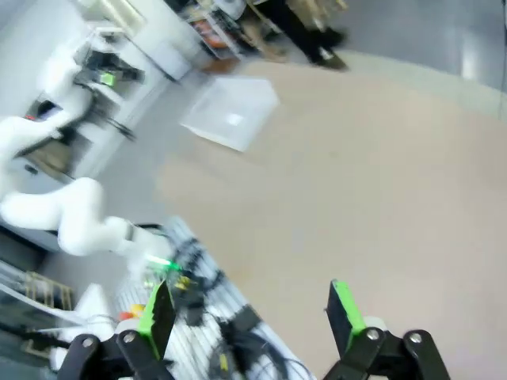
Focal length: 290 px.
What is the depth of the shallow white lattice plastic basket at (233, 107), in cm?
88.9
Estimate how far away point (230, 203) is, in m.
0.714
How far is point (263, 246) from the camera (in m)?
0.597
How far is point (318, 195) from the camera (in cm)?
58.1
